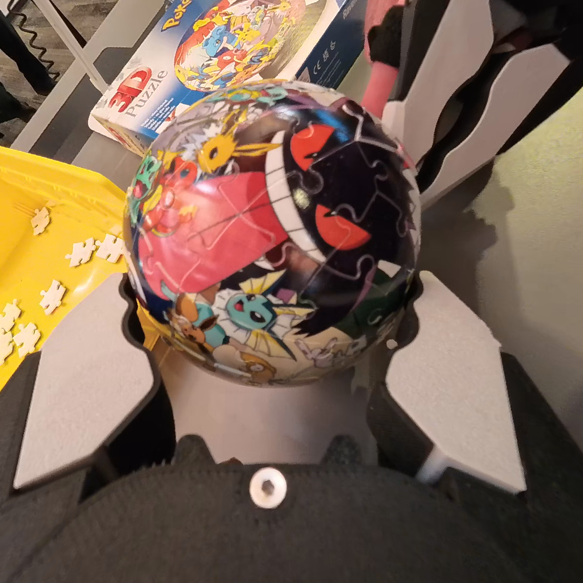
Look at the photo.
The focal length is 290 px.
Q: Distance from camera to the colourful puzzle ball seen at [272, 231]: does it exceed 0.18 metres? Return a boolean.
A: False
Q: If you measured from the camera, would point [562, 155] or point [168, 306] be closer?
A: point [168, 306]
Q: From the grey table seen at [544, 239], how far is the colourful puzzle ball seen at [272, 231] (metres)? Digits only.
A: 0.17
Q: At what distance from the camera does the grey table seen at [544, 239] appear (metres)? Digits only.
A: 0.17
